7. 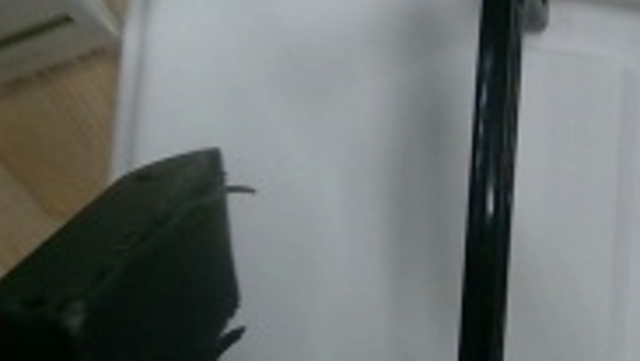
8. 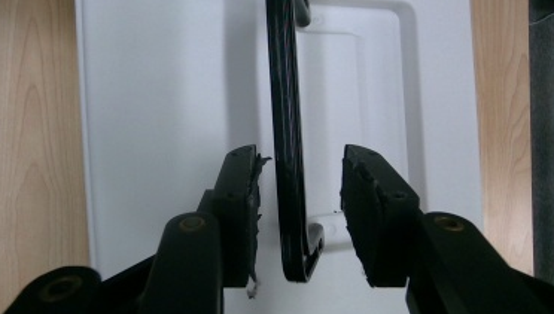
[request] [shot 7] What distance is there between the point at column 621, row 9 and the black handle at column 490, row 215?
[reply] 8.2 cm
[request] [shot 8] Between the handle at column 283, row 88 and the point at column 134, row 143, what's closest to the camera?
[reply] the handle at column 283, row 88
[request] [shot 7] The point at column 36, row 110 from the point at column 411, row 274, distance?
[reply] 9.4 cm
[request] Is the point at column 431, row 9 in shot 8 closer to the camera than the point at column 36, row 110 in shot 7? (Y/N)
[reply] Y
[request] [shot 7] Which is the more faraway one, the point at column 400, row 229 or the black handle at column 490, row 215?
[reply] the point at column 400, row 229
